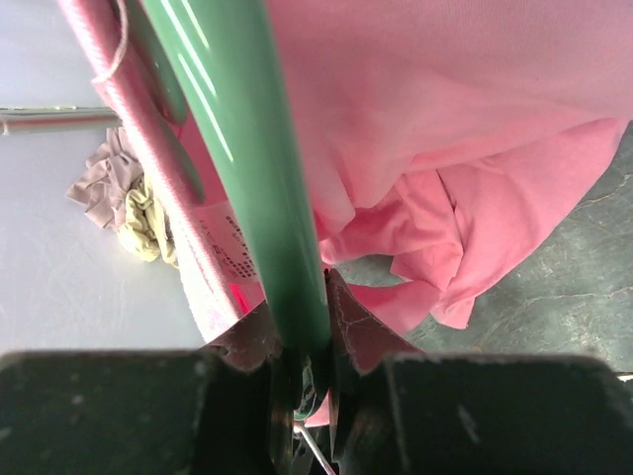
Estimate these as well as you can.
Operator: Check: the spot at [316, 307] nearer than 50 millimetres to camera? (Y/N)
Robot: N
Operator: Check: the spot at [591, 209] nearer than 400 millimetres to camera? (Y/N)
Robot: Y
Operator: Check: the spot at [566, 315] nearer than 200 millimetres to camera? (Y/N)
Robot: N
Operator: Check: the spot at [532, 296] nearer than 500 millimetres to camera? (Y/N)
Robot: Y
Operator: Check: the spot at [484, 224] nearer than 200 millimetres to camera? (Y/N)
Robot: N
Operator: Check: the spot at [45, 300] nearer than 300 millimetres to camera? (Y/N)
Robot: N
